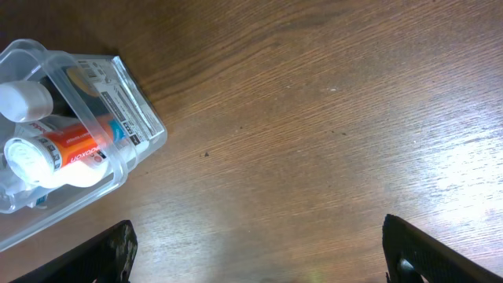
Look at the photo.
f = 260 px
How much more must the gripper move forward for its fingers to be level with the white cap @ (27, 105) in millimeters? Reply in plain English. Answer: 108 mm or so.
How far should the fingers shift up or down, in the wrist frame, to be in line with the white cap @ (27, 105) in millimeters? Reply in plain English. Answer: Moving 17 mm up aligns it.
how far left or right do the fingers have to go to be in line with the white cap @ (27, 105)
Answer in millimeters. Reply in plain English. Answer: About 165 mm to the left, I think.
